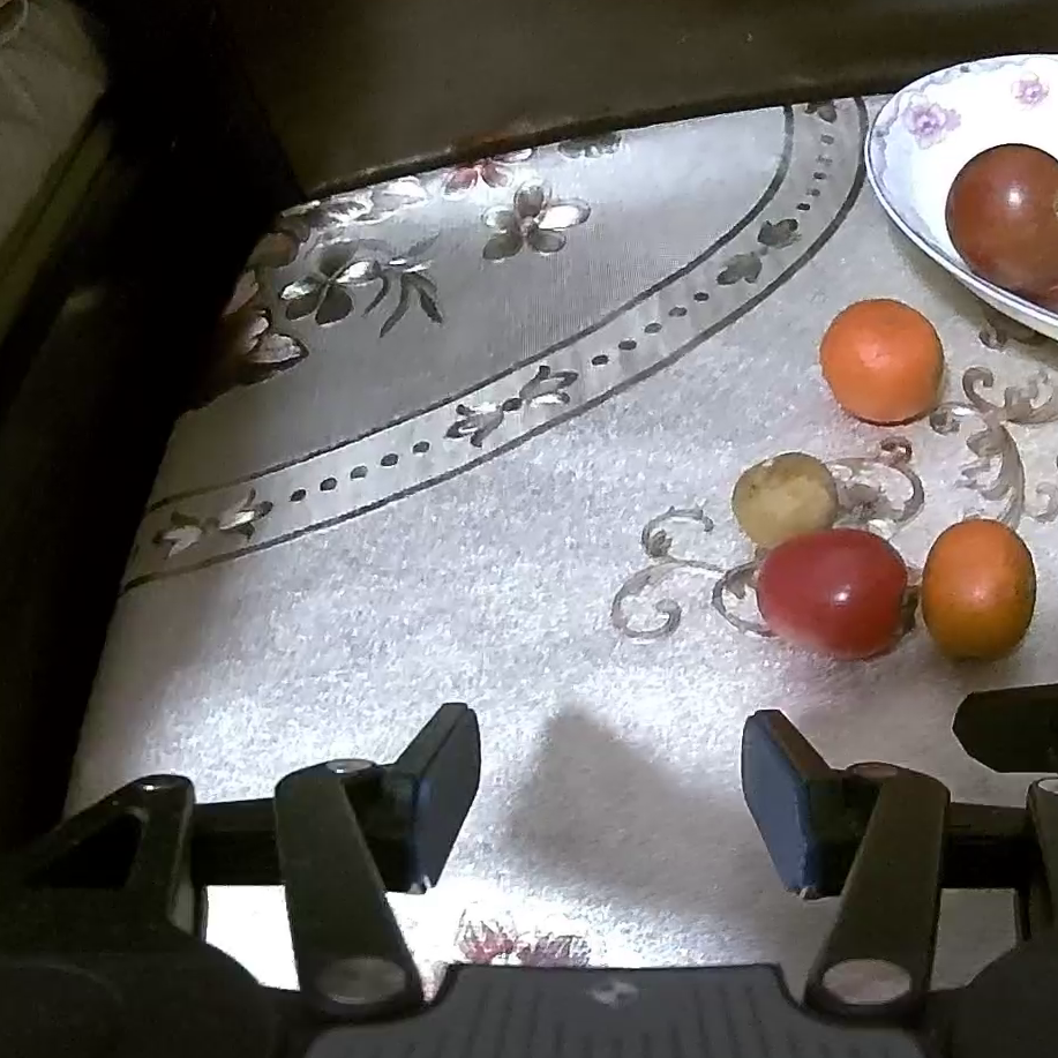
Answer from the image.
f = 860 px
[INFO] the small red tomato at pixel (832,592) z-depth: 7.1 in.
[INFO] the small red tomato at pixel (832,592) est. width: 1.3 in.
